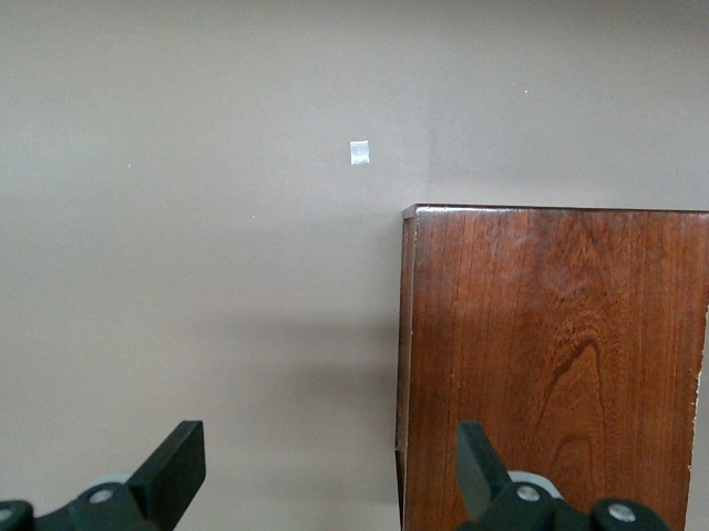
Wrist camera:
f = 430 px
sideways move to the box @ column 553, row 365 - Right: 18.2 cm.
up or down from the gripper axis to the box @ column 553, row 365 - Down.
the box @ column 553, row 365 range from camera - 37.7 cm.
